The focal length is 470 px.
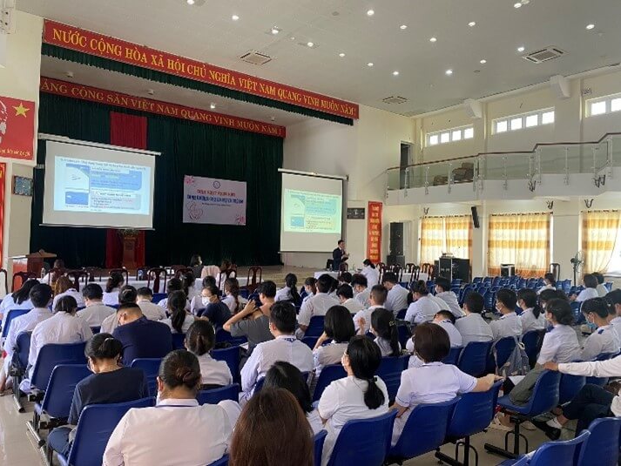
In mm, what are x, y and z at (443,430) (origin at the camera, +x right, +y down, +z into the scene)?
(774, 1148, 2731)

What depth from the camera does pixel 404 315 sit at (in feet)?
22.9

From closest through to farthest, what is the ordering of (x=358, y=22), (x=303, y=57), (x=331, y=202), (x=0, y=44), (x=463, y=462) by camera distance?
1. (x=463, y=462)
2. (x=0, y=44)
3. (x=358, y=22)
4. (x=303, y=57)
5. (x=331, y=202)

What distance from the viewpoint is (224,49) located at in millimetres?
11295

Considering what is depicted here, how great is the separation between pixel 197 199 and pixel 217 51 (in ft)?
18.1

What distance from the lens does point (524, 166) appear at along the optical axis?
12896 millimetres

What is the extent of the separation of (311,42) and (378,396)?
397 inches

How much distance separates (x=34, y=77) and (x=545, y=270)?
1401 cm

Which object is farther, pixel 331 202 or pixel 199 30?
pixel 331 202

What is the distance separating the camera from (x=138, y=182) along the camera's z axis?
1160 centimetres

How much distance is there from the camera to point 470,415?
2903 millimetres

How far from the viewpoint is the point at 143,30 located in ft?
33.6

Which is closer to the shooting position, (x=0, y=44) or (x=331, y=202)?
(x=0, y=44)

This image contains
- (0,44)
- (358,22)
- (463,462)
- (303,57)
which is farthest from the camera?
(303,57)

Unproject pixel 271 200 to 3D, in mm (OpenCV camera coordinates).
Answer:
(-1490, -1224, 17858)

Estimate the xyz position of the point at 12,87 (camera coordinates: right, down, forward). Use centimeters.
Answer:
(-591, -289, 932)

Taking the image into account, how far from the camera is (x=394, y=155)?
17.0 meters

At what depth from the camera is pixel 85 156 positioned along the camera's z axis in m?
10.6

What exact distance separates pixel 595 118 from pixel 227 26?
33.1 ft

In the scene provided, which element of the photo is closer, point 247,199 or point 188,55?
point 188,55

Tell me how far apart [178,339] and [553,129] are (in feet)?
44.0

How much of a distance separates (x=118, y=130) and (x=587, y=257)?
14.1 metres

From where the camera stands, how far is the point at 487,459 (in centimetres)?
342
